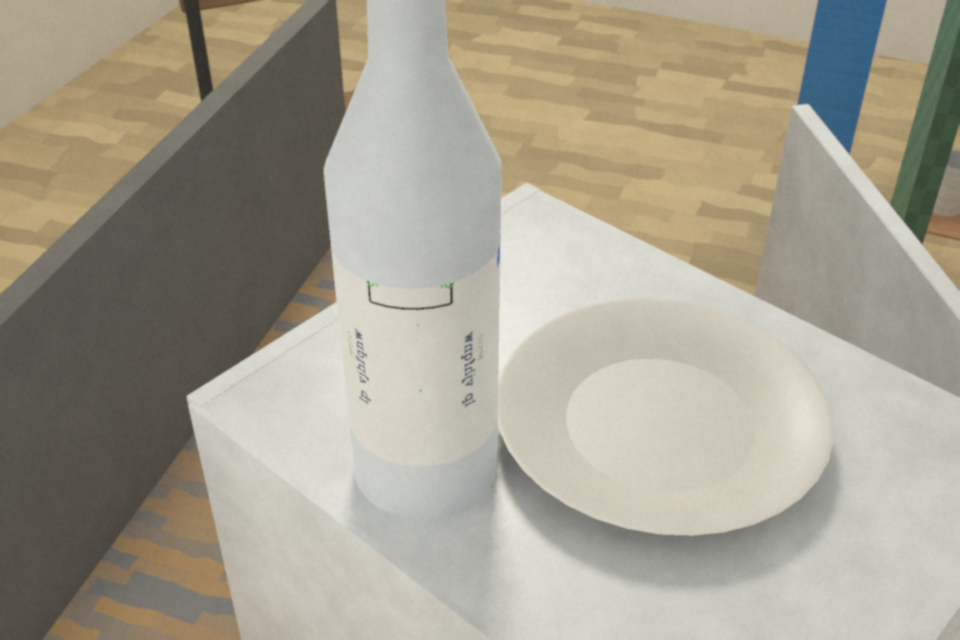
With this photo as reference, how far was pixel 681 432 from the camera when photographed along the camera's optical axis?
0.629m

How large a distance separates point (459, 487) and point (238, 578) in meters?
0.228

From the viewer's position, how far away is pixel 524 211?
0.795 m

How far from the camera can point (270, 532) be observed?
65.9 cm

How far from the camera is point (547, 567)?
564mm

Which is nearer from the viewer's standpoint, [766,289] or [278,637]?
[278,637]

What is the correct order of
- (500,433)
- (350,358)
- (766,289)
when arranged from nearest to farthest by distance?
(350,358) → (500,433) → (766,289)

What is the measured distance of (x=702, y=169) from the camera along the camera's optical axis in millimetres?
3017

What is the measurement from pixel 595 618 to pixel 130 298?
0.497 m

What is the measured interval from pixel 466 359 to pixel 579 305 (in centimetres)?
20.5

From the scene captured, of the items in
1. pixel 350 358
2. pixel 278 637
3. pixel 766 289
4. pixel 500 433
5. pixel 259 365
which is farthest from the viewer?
pixel 766 289

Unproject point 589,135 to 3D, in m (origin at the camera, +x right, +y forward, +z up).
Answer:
(0.297, 3.146, 0.501)

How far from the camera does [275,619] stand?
725 millimetres

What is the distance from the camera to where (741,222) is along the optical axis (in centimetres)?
283.6

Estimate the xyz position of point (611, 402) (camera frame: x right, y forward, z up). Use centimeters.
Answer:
(7.3, 64.6, -4.6)

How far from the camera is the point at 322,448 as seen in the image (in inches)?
24.60

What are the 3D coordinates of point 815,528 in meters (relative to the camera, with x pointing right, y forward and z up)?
(0.169, 0.583, -0.105)

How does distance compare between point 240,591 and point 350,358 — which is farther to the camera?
point 240,591

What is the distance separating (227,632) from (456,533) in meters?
0.369

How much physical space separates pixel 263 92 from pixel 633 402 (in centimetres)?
53.1

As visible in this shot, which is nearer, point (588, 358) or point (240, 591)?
point (588, 358)

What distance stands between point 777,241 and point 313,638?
50.9cm

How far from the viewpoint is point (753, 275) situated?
2675mm
